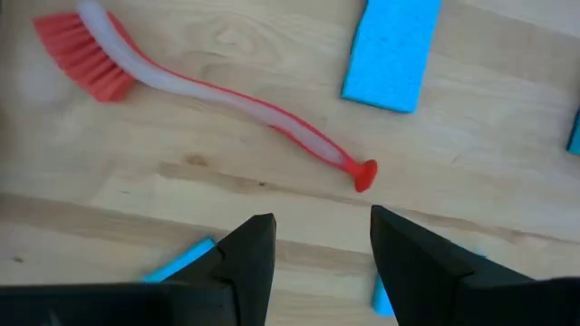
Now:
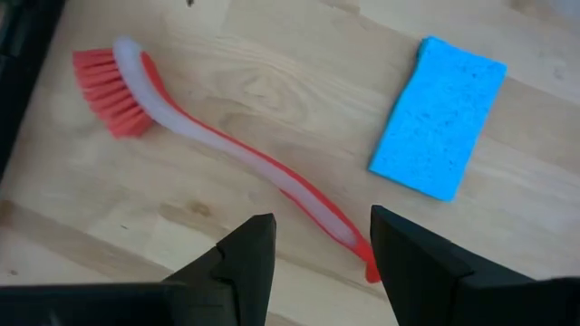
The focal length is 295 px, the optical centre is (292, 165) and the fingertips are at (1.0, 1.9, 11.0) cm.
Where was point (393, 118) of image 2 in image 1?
[356, 46]
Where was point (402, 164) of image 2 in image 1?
[370, 86]
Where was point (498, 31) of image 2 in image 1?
out of view
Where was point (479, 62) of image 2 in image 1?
out of view
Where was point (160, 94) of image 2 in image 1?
[137, 53]
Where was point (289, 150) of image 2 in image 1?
[270, 91]
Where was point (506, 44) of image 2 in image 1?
out of view
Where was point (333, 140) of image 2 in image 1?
[308, 75]
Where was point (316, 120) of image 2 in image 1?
[289, 60]
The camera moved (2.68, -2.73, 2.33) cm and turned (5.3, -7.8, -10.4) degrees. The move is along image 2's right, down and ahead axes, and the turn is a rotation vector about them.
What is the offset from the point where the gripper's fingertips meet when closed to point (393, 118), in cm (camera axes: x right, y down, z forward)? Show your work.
Same point in image 1: (356, 46)
Lens distortion: small
With the camera's turn undone = (356, 46) rotated by (-5.3, 7.8, 10.4) degrees = (415, 89)
Disparity in y = 89 − 118 = -29 px
Pixels from centre = 89 − 165 = -76 px
Depth = (focal length × move down − pixels from centre × move ahead) ÷ disparity = (295 × (-2.73) − (-76) × 2.33) ÷ (-29) = (-805.35 − (-177.08)) ÷ (-29) = -628.27 ÷ (-29) = 21.7 cm
Right of the camera = (x − centre x) × depth ÷ focal length = (393 − 292) × 21.7 ÷ 295 = 7.4 cm
Down from the camera = (y − centre y) × depth ÷ focal length = (118 − 165) × 21.7 ÷ 295 = -3.5 cm
Offset = (right, down, depth) − fingertips = (7.4, -3.5, 21.7) − (1.0, 1.9, 11.0) = (6.4, -5.4, 10.7) cm
Between the fingers? no
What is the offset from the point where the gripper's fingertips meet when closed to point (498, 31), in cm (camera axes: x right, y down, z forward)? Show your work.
Same point in image 1: out of view, so can't triangulate
Depth ≈ 21.5 cm
Right of the camera ≈ 15.3 cm
Down from the camera ≈ -10.0 cm
Offset = (right, down, depth) − fingertips = (15.3, -10.0, 21.5) − (1.0, 1.9, 11.0) = (14.3, -11.9, 10.5) cm
Between the fingers? no
